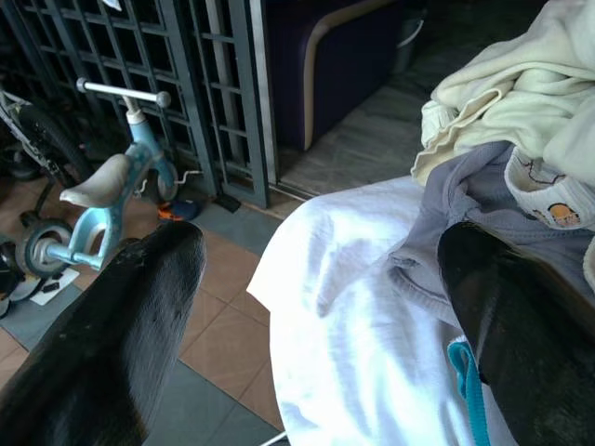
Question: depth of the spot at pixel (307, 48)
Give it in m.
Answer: ~1.167 m

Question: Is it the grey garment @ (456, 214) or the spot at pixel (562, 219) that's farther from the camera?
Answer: the grey garment @ (456, 214)

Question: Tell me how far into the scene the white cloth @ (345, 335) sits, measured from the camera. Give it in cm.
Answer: ~24.5 cm

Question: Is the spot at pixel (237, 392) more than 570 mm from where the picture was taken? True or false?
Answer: true

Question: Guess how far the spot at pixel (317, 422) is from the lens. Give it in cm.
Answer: ~25.3 cm

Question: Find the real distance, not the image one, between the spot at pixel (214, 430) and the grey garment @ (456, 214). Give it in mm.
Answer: ~813 mm

